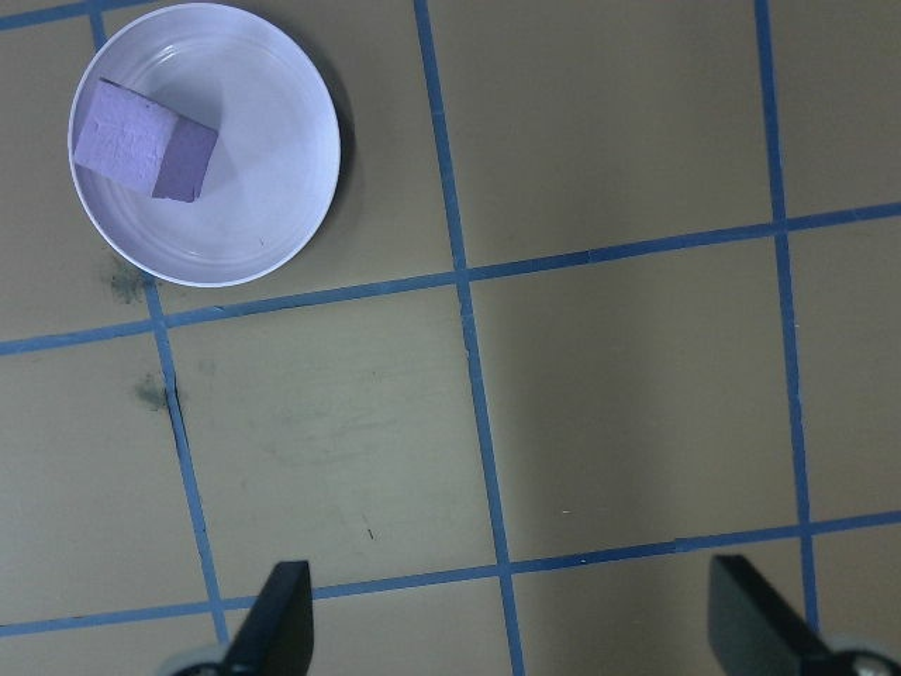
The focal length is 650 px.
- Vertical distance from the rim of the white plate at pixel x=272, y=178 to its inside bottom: 0.9 inches
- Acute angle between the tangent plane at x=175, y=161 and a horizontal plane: 86°
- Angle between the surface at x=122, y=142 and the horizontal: 1°
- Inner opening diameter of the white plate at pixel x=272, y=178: 7.4 inches
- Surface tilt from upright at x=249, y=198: 89°
